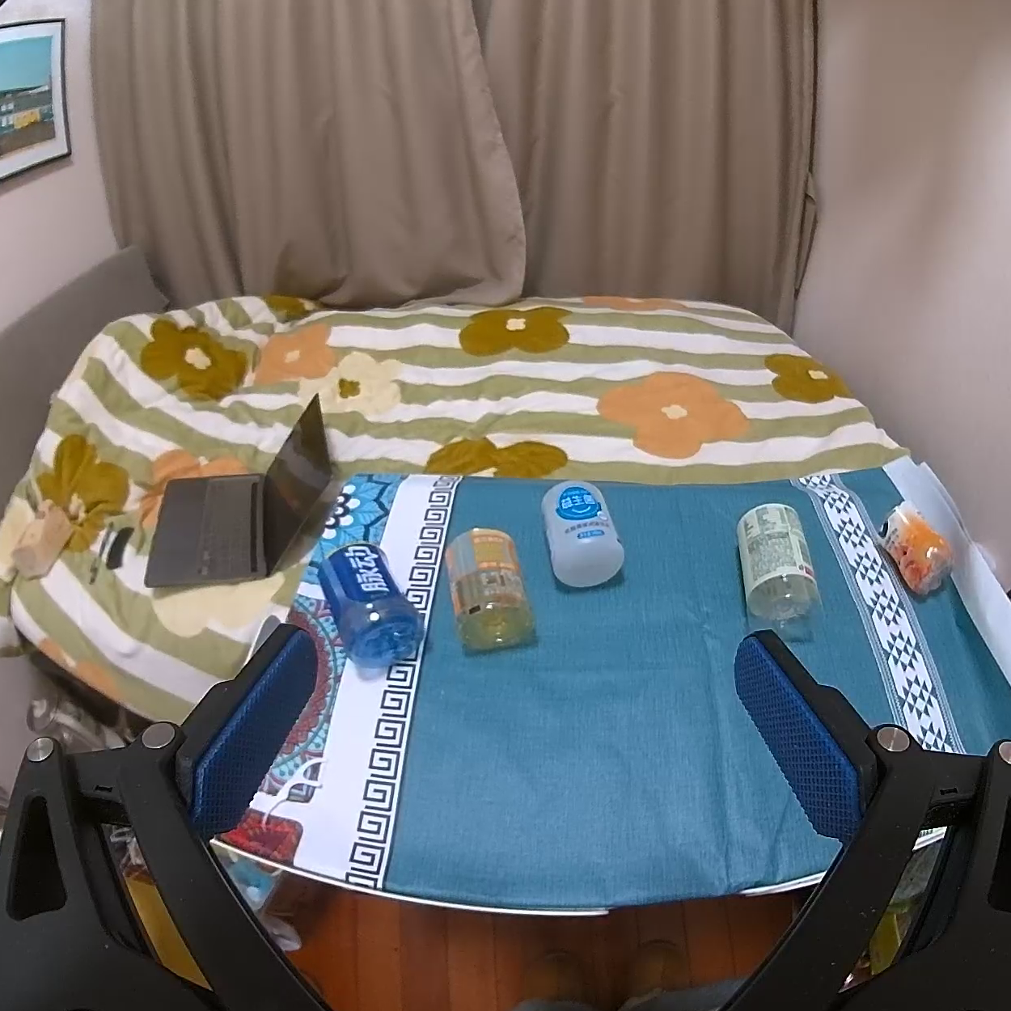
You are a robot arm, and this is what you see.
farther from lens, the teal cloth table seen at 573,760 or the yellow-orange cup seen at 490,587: yellow-orange cup
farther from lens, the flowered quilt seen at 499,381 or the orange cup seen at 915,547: flowered quilt
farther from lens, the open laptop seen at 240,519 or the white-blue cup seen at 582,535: open laptop
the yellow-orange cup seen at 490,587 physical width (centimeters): 5.6
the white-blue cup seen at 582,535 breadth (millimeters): 56
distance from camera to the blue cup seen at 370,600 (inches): 13.4
